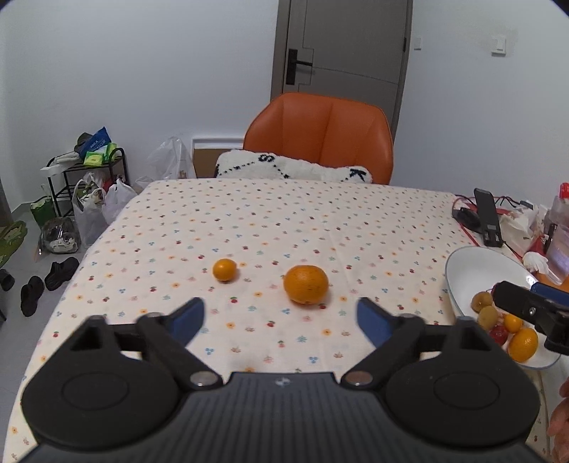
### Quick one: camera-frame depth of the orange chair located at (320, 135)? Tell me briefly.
That's 32.2 inches.

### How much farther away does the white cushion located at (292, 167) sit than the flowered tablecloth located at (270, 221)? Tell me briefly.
About 14.7 inches further away.

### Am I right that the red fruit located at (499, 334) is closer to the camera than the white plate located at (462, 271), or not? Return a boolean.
True

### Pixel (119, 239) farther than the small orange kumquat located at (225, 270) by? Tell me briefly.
1.9 inches farther.

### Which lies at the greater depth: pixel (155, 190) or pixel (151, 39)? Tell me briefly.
Pixel (151, 39) sits farther back.

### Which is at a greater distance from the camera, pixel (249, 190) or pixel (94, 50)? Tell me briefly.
That's pixel (94, 50).

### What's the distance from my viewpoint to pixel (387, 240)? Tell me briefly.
Estimated at 14.5 inches.

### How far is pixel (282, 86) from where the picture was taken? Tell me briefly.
It's 57.2 inches away.

